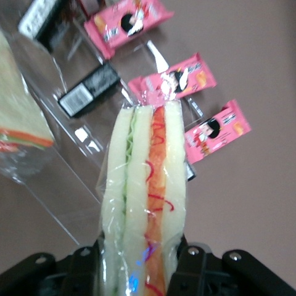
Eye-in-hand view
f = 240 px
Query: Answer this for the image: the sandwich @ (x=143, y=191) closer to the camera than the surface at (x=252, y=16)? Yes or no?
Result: Yes.
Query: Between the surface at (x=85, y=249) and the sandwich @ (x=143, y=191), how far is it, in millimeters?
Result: 38 mm.
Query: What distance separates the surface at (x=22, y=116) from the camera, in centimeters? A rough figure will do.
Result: 22 cm.
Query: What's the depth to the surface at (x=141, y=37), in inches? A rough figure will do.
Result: 16 in.
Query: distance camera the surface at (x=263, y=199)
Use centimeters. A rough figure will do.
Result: 44 cm.
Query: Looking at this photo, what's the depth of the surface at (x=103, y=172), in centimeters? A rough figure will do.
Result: 40 cm.
